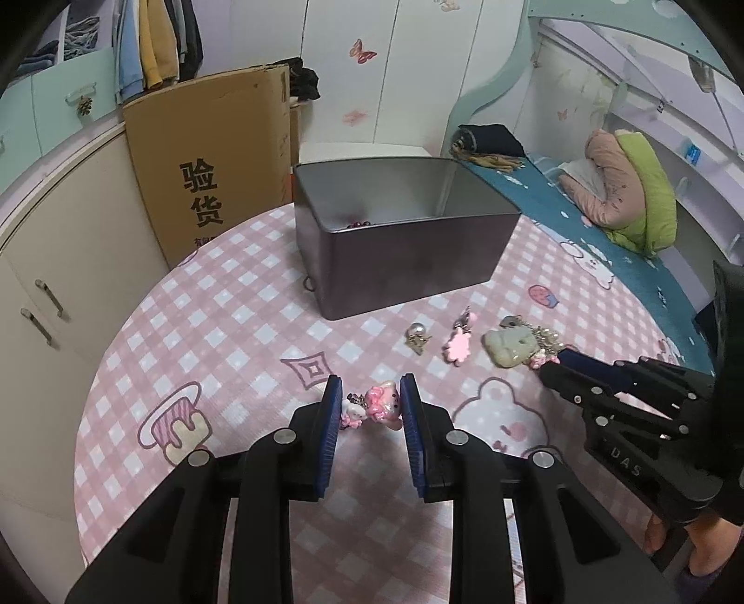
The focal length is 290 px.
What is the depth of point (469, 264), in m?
0.20
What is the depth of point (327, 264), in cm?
14.9
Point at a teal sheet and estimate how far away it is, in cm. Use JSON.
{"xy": [541, 200], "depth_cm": 107.1}
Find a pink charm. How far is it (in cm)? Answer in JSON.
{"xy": [381, 399], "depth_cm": 12.3}
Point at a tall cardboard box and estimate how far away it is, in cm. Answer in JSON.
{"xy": [208, 141], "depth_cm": 55.5}
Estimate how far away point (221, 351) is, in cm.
16.0
